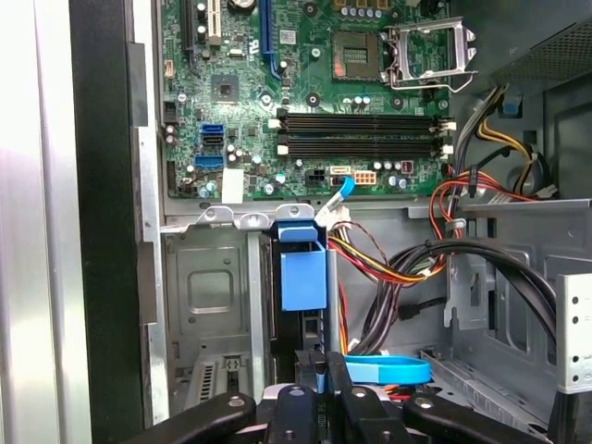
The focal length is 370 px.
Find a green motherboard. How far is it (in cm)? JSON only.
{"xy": [315, 60], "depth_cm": 30.8}
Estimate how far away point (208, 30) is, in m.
0.285
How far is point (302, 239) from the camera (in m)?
0.159
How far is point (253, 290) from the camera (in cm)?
16.5
